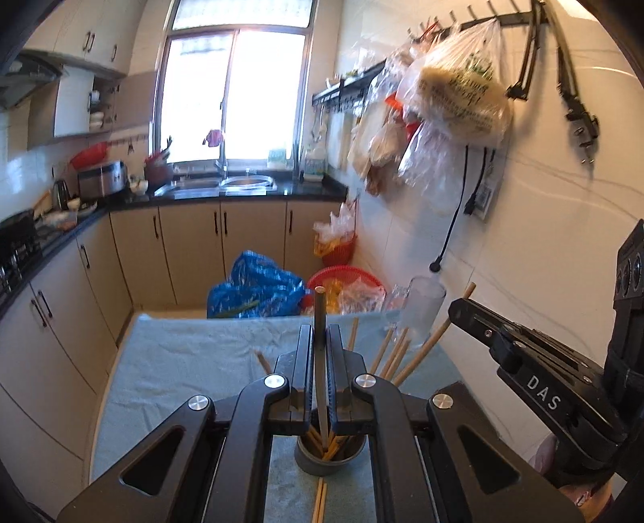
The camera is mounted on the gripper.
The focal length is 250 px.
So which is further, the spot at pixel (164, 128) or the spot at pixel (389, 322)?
The spot at pixel (164, 128) is further.
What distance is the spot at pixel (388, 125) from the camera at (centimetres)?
Roughly 75.3cm from the viewpoint.
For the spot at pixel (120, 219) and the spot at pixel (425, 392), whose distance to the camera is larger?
The spot at pixel (120, 219), by depth.
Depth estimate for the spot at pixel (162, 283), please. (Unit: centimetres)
About 134.0cm from the camera.
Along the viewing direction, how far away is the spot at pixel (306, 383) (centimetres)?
About 8.6cm.
